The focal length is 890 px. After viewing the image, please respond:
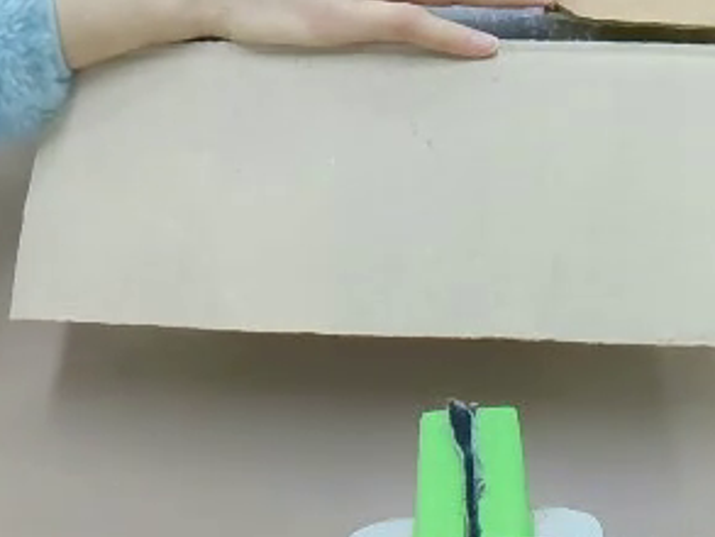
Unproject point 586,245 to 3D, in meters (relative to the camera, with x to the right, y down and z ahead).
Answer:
(0.084, -0.008, 0.318)

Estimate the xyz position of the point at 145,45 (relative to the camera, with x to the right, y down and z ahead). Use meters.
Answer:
(-0.094, -0.097, 0.373)

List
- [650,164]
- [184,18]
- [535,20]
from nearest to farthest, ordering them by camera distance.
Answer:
[650,164] → [184,18] → [535,20]

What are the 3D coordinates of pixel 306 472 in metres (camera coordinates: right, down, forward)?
(-0.023, 0.090, 0.383)

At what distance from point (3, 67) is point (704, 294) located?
29.4 centimetres

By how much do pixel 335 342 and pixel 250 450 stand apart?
64mm

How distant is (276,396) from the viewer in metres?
0.40

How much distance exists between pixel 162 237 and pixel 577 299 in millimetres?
161

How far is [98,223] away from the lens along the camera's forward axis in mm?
352

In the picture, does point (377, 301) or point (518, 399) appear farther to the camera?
point (518, 399)

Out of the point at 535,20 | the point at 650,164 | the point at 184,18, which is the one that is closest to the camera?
the point at 650,164

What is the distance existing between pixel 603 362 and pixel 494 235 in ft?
0.35

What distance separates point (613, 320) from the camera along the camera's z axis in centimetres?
30.9

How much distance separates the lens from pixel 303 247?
1.095 ft

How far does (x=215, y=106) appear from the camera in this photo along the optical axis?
1.177 ft

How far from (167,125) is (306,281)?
93 mm

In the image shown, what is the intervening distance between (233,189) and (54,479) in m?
0.17

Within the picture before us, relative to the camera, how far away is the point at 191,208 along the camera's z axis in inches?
13.63

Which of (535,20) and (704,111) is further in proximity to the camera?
(535,20)

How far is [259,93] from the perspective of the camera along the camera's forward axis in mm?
357

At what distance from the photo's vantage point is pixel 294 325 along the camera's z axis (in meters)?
0.33

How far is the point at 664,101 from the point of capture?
1.082ft

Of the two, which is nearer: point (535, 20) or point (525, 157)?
point (525, 157)
